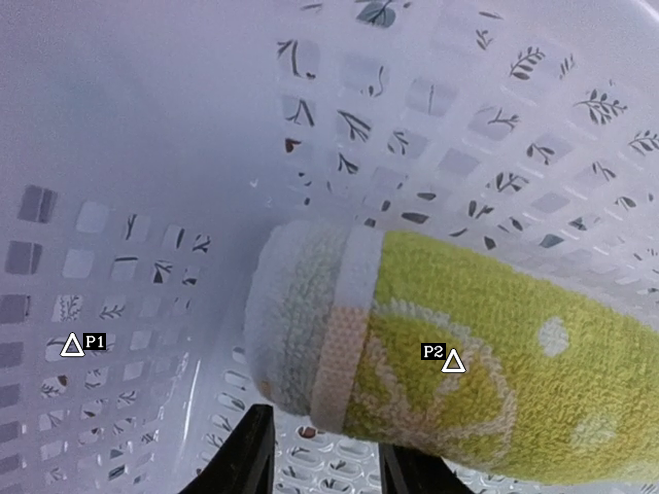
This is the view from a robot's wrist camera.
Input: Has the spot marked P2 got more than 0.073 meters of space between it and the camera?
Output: No
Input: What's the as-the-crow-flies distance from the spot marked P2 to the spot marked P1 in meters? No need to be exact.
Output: 0.08
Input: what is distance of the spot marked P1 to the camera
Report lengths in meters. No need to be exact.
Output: 0.07
